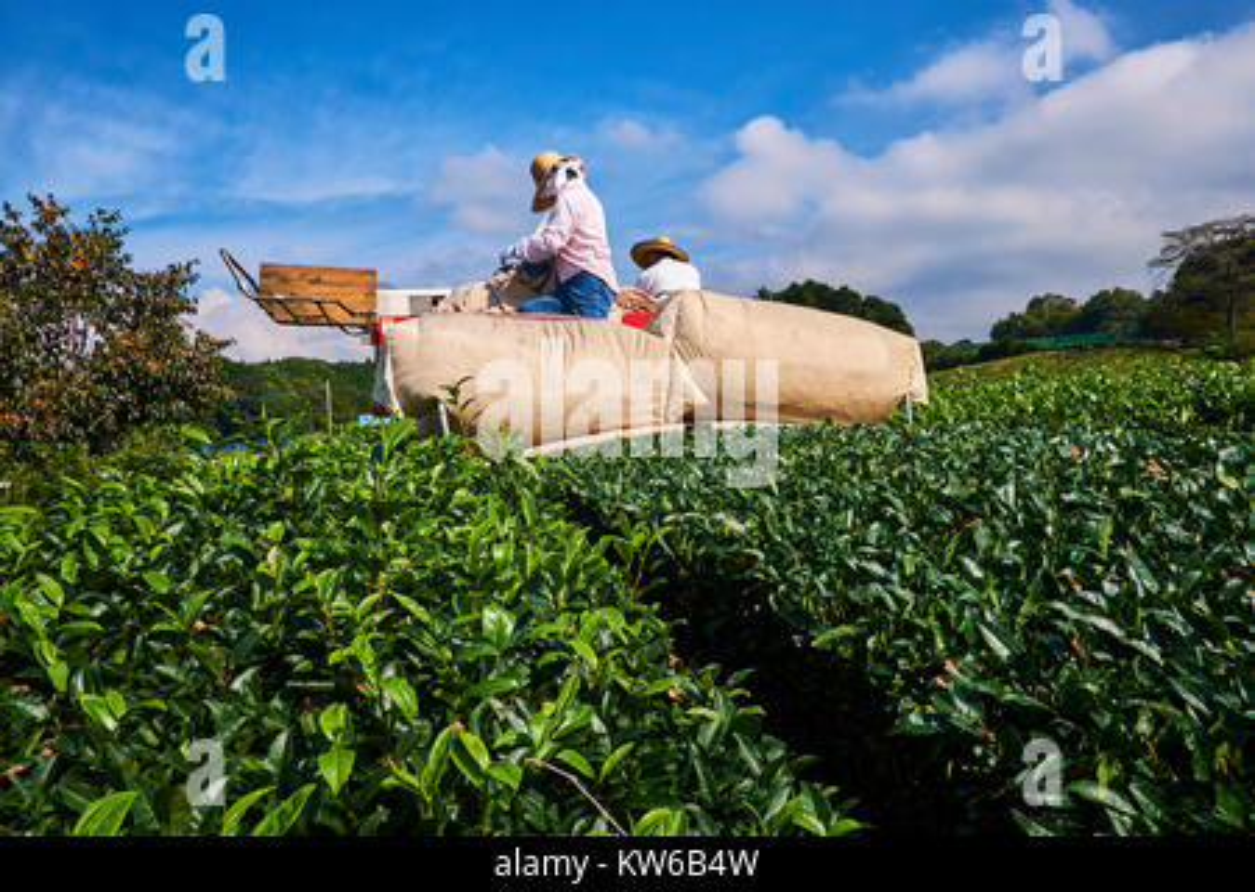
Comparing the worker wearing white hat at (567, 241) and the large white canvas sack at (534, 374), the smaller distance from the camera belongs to the large white canvas sack.
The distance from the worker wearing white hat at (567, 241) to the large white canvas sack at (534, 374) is 3.4 ft.
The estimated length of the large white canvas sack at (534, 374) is 5.1 ft.
